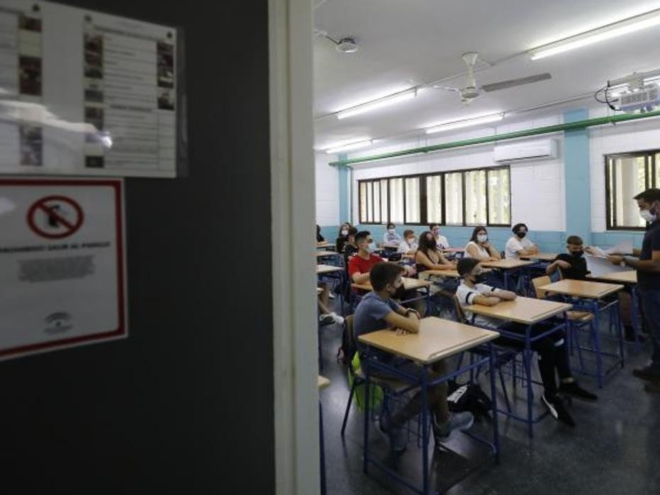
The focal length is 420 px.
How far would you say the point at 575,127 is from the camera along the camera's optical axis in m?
6.47

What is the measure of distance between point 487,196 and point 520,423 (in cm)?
605

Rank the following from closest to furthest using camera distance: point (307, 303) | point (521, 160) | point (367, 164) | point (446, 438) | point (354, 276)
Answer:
point (307, 303) < point (446, 438) < point (354, 276) < point (521, 160) < point (367, 164)

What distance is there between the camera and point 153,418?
0.69m

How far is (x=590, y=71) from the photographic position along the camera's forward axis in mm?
4792

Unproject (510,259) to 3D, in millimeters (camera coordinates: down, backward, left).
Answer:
(179, -6432, -2748)

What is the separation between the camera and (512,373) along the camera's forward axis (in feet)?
11.2

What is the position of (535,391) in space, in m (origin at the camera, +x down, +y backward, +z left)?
(1.14, -3.34, -1.63)

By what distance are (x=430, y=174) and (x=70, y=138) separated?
29.5ft

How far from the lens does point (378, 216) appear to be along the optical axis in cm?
1073

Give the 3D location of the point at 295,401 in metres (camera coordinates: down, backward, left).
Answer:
(0.31, -0.85, 0.07)

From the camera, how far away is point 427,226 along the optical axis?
9348 mm

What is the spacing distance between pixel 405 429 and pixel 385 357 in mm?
483

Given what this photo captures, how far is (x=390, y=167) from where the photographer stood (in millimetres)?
10074

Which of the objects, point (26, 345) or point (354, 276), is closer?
point (26, 345)

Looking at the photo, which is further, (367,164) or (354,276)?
(367,164)

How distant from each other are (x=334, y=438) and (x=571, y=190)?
586 centimetres

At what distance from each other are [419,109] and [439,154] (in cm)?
249

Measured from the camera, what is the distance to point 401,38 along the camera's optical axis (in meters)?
3.89

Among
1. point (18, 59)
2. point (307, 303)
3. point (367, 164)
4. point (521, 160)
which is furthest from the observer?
point (367, 164)

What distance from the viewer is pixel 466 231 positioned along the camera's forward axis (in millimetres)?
8514

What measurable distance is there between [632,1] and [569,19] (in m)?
0.43

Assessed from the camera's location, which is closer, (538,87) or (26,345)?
(26,345)
